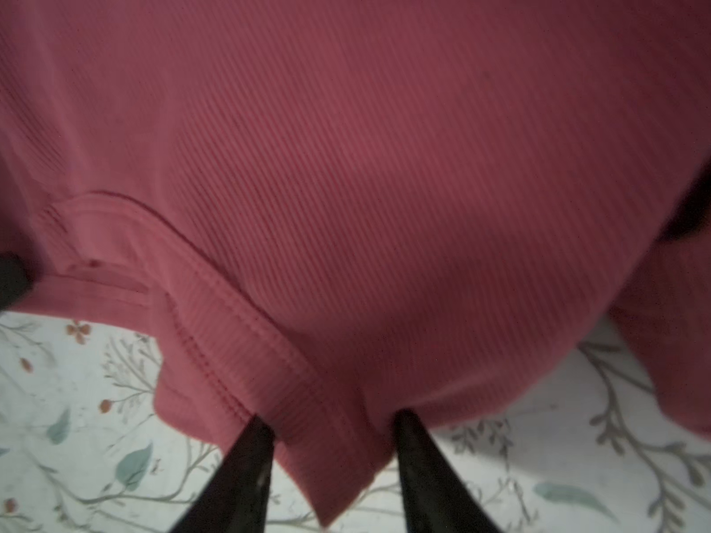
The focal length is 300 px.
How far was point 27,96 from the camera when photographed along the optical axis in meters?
0.10

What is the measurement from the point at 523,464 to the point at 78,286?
18.1cm

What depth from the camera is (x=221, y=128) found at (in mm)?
78

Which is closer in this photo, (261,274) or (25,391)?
(261,274)

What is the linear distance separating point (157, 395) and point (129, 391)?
2.4cm

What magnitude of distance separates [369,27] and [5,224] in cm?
15.0

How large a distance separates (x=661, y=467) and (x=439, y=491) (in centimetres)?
8.2

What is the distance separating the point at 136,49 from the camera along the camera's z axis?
0.08 meters

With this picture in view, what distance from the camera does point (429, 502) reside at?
67 millimetres

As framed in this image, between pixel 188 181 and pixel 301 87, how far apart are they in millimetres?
40

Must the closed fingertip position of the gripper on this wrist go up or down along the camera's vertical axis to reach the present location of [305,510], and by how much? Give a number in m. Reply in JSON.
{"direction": "down", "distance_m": 0.044}

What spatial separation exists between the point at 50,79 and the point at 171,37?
0.06 m

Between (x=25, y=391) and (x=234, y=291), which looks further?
(x=25, y=391)

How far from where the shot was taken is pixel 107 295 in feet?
0.39

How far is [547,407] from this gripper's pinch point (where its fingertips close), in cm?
6.9

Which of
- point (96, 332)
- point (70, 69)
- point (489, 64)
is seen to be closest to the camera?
point (489, 64)

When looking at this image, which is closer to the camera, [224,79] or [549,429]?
[224,79]

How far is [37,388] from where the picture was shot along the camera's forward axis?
13.8cm

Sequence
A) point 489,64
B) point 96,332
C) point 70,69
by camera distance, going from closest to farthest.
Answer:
point 489,64, point 70,69, point 96,332

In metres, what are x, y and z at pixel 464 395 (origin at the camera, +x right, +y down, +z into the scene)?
(0.031, 0.035, 0.090)

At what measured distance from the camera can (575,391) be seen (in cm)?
9.8

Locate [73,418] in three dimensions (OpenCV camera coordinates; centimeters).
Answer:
(-13.7, 6.9, 13.7)

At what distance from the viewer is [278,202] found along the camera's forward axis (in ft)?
0.26

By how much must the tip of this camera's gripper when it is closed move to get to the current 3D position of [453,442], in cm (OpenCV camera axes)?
(4.1, 0.9, 1.2)

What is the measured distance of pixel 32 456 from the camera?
14.6 centimetres

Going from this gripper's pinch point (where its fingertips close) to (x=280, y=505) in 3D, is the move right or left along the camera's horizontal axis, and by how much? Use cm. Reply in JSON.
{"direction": "left", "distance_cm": 2.4}

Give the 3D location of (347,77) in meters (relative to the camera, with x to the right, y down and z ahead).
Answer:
(-0.002, -0.045, 0.074)
